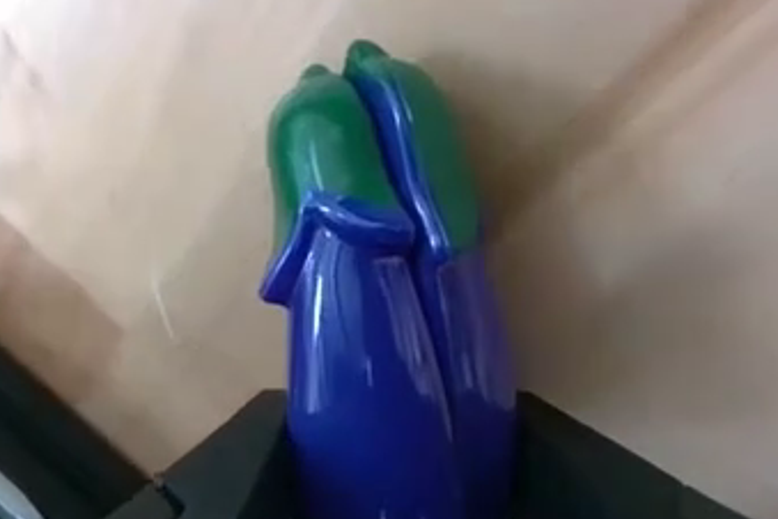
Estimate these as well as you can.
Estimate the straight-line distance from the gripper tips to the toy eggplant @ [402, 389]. 3 cm
